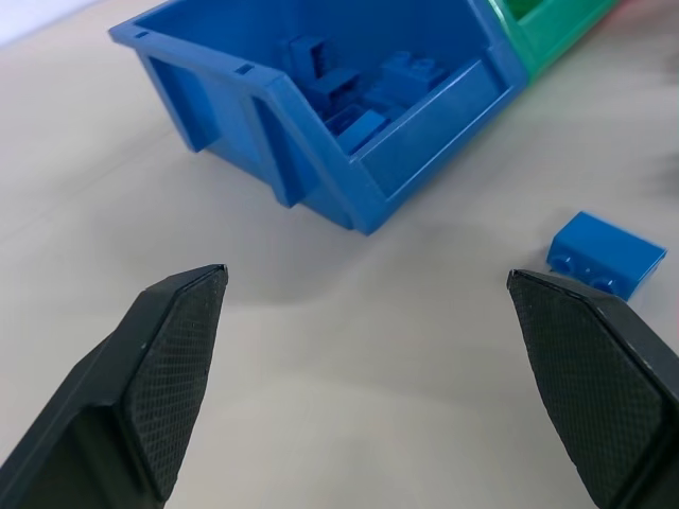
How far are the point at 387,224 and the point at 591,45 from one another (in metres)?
0.192

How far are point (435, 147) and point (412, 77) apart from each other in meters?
0.058

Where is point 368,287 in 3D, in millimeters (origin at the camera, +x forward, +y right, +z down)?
(172, 12, 13)

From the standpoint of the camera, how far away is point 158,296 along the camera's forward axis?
75 mm

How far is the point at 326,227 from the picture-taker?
0.202 m

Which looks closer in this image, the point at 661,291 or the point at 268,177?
the point at 661,291

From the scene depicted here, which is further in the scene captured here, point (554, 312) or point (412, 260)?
point (412, 260)

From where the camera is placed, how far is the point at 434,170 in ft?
0.595

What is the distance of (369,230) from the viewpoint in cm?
16.9

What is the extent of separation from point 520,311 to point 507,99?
0.140 m

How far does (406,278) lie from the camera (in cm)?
17.1

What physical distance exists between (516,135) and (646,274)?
10.2cm

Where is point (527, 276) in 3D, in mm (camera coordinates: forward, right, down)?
(94, 42, 5)

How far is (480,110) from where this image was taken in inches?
7.63

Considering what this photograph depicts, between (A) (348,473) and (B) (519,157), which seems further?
(B) (519,157)

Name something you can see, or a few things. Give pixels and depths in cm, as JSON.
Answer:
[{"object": "blue block", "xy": [607, 253], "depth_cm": 15.0}]

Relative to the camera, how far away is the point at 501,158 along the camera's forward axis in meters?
0.208

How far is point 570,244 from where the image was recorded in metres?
0.157
